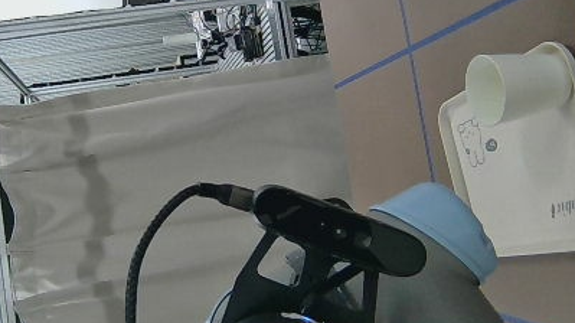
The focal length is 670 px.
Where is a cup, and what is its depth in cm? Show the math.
Location: (509, 87)
Edge pixels: (516, 55), (521, 117)
Apparent size = sqrt((521 - 516)**2 + (117 - 55)**2) = 62 px
Actual size ~ 6.4 cm
Depth = focal length * actual size / apparent size = 670 * 6.4 / 62 = 69.2 cm
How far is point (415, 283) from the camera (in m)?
0.442
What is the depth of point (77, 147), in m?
1.979
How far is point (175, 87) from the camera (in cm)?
201.5
